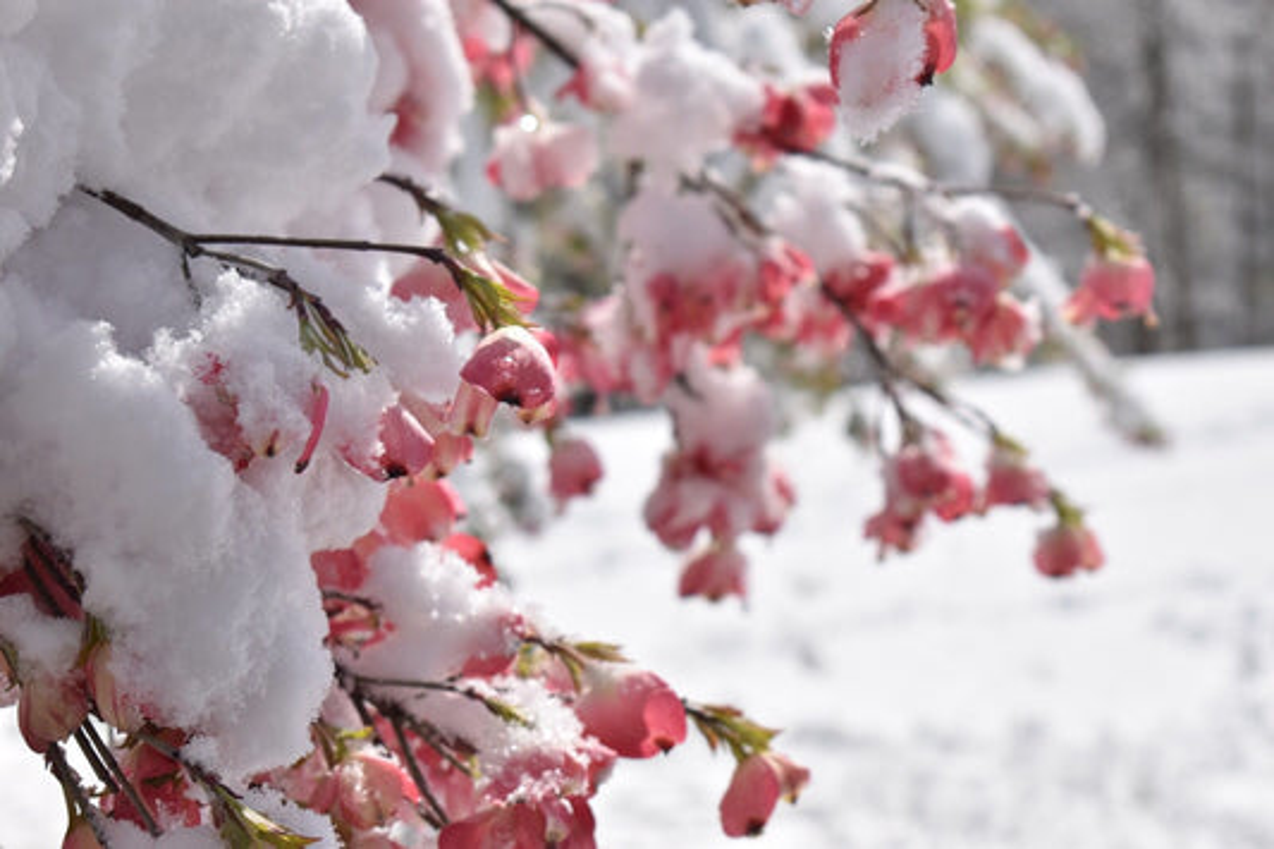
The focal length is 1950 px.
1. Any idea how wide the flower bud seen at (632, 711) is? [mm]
approx. 27 millimeters
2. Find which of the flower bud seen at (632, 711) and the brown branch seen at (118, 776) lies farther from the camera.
the flower bud
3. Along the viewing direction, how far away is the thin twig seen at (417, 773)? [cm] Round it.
approx. 64 centimeters
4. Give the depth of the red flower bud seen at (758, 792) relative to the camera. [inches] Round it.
approx. 25 inches
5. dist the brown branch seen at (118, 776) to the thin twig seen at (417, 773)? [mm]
approx. 126 millimeters
